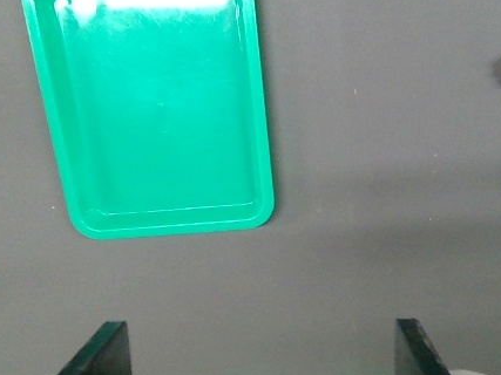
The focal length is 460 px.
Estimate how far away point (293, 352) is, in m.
0.660
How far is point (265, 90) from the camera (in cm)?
56.4
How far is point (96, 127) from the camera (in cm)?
57.8
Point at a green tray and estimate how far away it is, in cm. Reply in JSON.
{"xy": [143, 39], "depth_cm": 54.9}
